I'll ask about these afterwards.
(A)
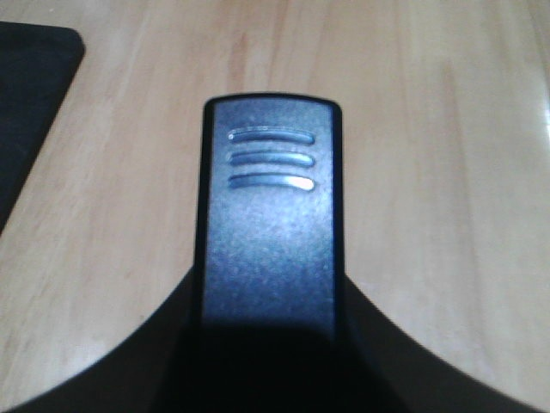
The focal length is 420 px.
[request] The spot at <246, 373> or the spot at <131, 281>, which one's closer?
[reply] the spot at <246, 373>
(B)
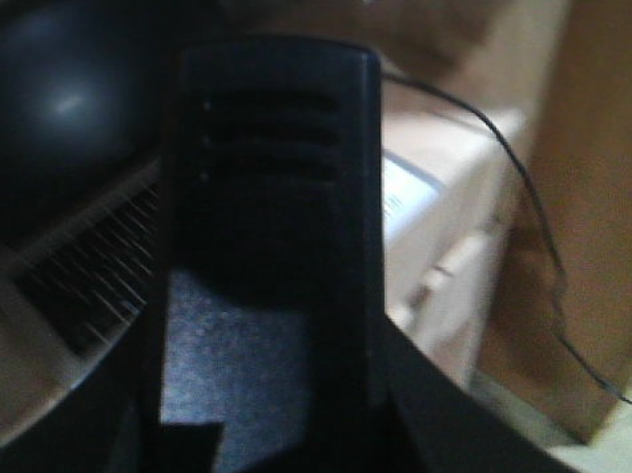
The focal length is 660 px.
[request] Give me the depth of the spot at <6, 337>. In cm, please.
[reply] about 46.5 centimeters
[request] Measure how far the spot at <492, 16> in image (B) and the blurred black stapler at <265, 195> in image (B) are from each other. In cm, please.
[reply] about 53.6 centimeters
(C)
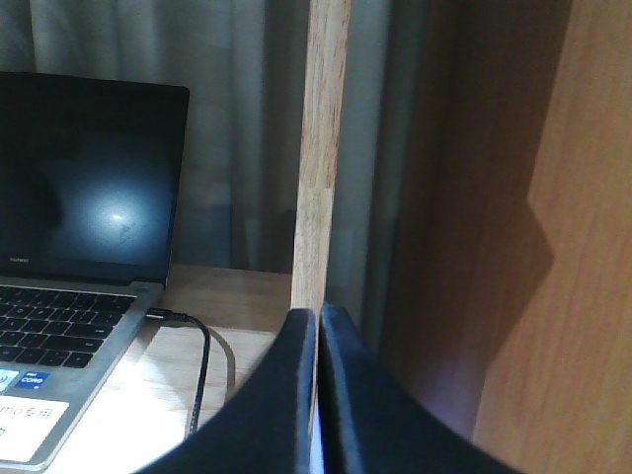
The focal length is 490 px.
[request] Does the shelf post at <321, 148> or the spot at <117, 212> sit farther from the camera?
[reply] the spot at <117, 212>
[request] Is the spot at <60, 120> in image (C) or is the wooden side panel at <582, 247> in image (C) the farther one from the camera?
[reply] the spot at <60, 120> in image (C)
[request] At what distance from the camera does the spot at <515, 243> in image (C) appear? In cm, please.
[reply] about 38.0 centimeters
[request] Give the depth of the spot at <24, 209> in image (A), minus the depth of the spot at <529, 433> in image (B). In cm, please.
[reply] -102.7 centimeters
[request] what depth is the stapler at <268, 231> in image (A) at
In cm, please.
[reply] about 8.6 centimeters
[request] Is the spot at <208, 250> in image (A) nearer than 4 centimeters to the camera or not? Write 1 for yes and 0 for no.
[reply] 0
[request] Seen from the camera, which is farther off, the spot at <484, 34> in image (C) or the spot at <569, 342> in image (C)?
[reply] the spot at <484, 34> in image (C)
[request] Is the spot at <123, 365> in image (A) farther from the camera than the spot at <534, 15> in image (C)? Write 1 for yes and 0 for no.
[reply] 0
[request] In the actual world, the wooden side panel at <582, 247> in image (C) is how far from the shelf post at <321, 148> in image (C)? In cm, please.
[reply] about 18.6 centimeters
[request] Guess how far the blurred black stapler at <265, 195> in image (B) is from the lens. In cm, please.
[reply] about 8.7 centimeters
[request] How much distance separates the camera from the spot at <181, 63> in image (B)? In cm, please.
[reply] about 9.1 centimeters
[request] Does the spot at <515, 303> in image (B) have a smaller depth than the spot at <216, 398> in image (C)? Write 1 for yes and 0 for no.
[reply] 0
